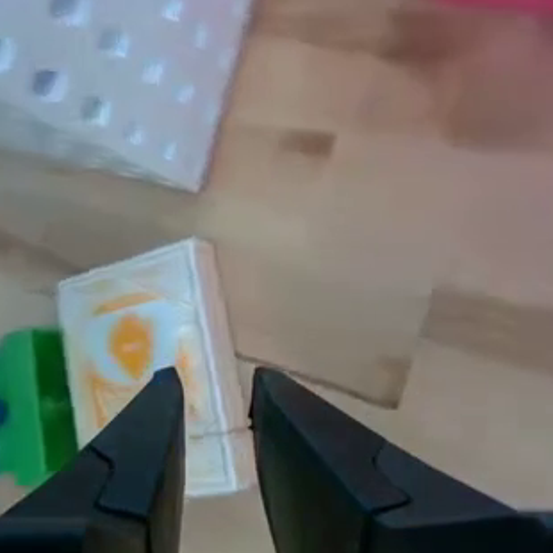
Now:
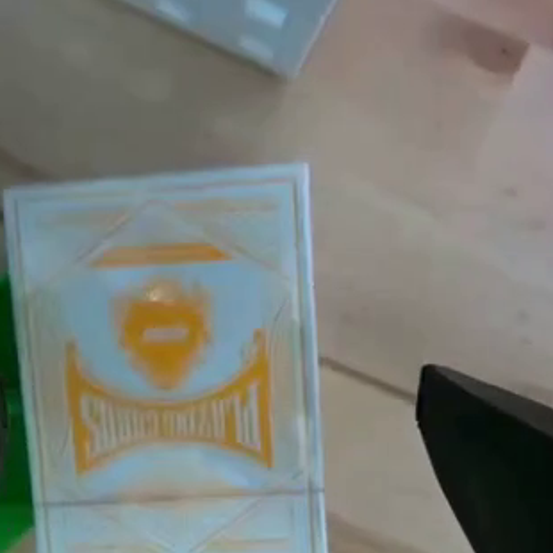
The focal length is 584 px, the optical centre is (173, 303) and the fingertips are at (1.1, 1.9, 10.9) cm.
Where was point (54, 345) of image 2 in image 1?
[82, 361]
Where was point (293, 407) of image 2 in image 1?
[202, 382]
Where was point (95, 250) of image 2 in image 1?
[95, 305]
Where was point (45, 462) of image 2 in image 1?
[83, 429]
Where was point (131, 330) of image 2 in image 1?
[116, 347]
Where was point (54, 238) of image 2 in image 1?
[77, 302]
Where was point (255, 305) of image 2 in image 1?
[175, 323]
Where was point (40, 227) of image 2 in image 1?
[71, 298]
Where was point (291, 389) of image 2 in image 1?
[200, 370]
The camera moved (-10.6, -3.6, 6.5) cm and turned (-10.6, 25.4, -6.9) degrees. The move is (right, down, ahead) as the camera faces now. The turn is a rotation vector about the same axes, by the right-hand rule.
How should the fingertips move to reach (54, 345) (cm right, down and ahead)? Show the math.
Same point in image 1: (82, 361)
Lens distortion: small
Corrected for the turn = (82, 361) rotated by (10.6, -25.4, 6.9) degrees = (-226, 220)
Parallax in x = -226 - 54 = -280 px
Pixels from centre = -226 - 173 = -399 px
Depth = (focal length * move right - pixels from centre * move ahead) / parallax = (584 * (-10.6) - (-399) * 6.5) / (-280) = (-6190.4 - (-2593.5)) / (-280) = -3596.9 / (-280) = 12.8 cm
Right of the camera = (x - centre x) * depth / focal length = (54 - 173) * 12.8 / 584 = -2.6 cm
Down from the camera = (y - centre y) * depth / focal length = (345 - 303) * 12.8 / 584 = 0.9 cm
Offset = (right, down, depth) - fingertips = (-2.6, 0.9, 12.8) - (1.1, 1.9, 10.9) = (-3.7, -1.0, 1.9) cm
Between the fingers? no
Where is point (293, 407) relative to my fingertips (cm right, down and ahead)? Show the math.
Same point in image 1: (202, 382)
Lens distortion: small
Corrected for the turn = (202, 382) rotated by (10.6, -25.4, 6.9) degrees = (-73, 260)
Parallax in x = -73 - 293 = -366 px
Pixels from centre = -73 - 173 = -246 px
Depth = (focal length * move right - pixels from centre * move ahead) / parallax = (584 * (-10.6) - (-246) * 6.5) / (-366) = (-6190.4 - (-1599)) / (-366) = -4591.4 / (-366) = 12.5 cm
Right of the camera = (x - centre x) * depth / focal length = (293 - 173) * 12.5 / 584 = 2.6 cm
Down from the camera = (y - centre y) * depth / focal length = (407 - 303) * 12.5 / 584 = 2.2 cm
Offset = (right, down, depth) - fingertips = (2.6, 2.2, 12.5) - (1.1, 1.9, 10.9) = (1.5, 0.3, 1.6) cm
Between the fingers? maybe
